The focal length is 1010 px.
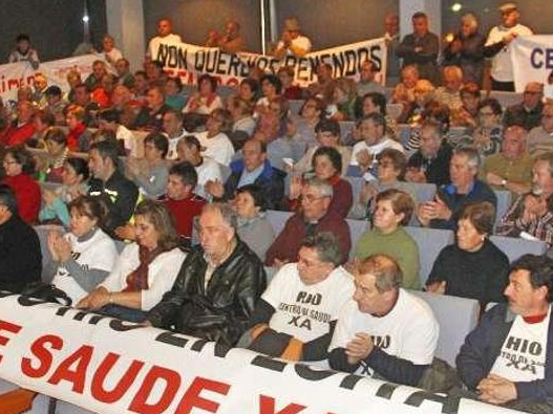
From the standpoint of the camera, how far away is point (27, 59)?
14058 millimetres

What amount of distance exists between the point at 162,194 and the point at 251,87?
382cm

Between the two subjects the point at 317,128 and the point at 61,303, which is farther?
the point at 317,128

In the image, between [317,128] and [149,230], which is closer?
[149,230]

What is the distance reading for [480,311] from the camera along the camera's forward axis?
4.67 metres

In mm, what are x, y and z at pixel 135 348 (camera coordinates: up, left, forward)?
(-619, 614, 4388)

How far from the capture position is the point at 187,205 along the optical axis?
21.9ft

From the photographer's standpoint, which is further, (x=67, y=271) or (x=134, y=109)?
(x=134, y=109)

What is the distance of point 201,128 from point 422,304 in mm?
5678

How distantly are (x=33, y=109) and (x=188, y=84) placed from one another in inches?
136

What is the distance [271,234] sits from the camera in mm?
6125

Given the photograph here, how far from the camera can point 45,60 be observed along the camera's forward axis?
52.0 ft

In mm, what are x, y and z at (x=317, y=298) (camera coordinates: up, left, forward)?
(-427, -191, 4722)

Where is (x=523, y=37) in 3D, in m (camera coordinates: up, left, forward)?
(1.88, -2.73, 11.30)

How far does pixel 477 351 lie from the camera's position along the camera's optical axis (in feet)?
13.7

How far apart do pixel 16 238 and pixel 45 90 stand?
23.6 feet

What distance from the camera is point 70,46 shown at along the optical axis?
1626cm

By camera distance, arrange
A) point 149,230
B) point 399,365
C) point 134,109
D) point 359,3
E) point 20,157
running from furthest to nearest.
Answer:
point 359,3 → point 134,109 → point 20,157 → point 149,230 → point 399,365

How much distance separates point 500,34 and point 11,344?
8253mm

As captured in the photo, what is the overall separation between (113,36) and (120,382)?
1191 centimetres

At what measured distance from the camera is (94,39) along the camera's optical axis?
16277 mm

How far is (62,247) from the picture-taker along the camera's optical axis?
18.0 ft

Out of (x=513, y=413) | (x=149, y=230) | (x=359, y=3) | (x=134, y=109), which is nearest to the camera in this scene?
(x=513, y=413)
